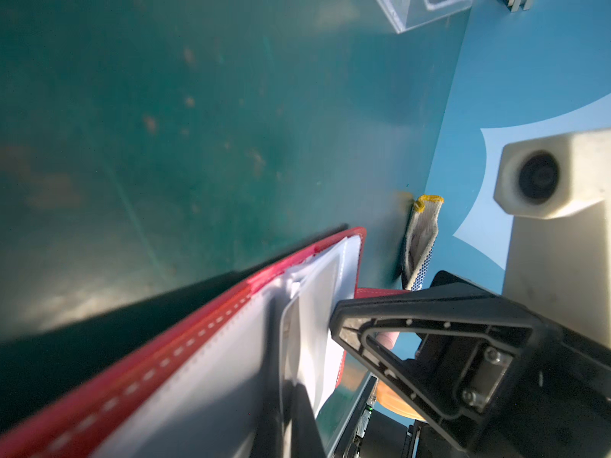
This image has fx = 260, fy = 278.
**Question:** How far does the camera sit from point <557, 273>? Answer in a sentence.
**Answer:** Measured from the camera, point <557, 273> is 0.119 m away.

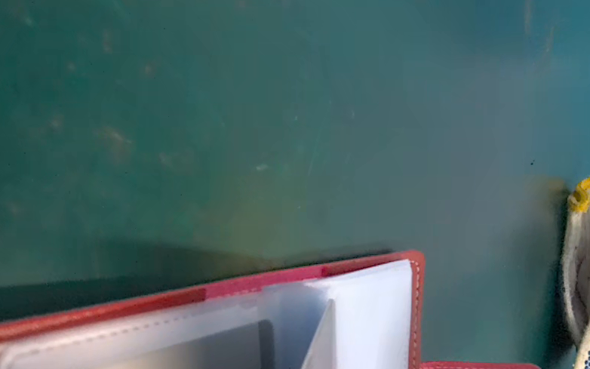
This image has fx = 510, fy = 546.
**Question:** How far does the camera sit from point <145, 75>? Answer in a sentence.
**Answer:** Measured from the camera, point <145, 75> is 0.095 m away.

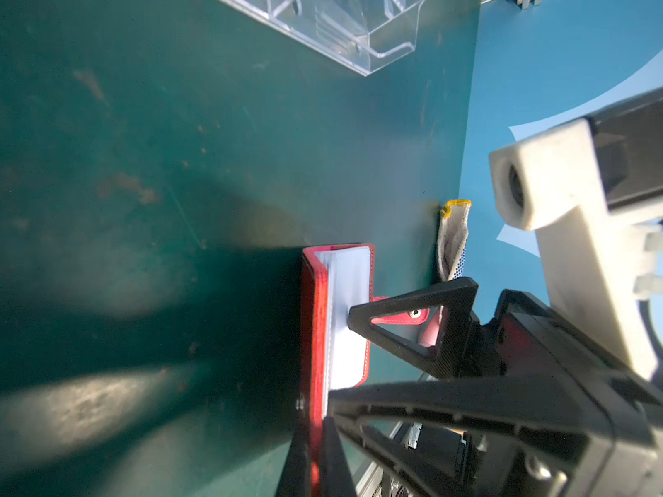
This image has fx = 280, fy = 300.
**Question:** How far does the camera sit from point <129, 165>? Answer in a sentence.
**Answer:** Measured from the camera, point <129, 165> is 0.072 m away.

